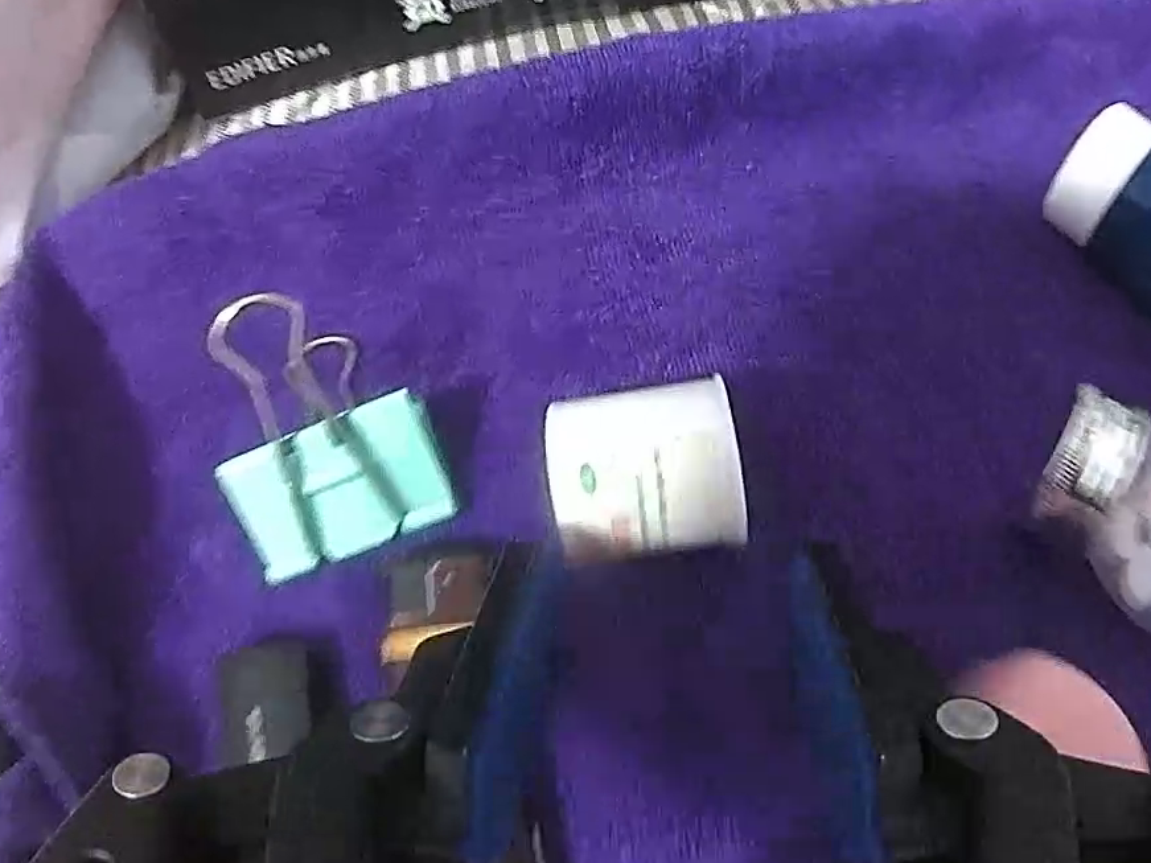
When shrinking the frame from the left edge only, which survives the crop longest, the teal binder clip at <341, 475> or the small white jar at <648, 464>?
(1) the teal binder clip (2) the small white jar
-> (2)
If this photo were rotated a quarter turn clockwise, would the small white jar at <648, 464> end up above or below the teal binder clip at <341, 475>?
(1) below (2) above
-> (1)
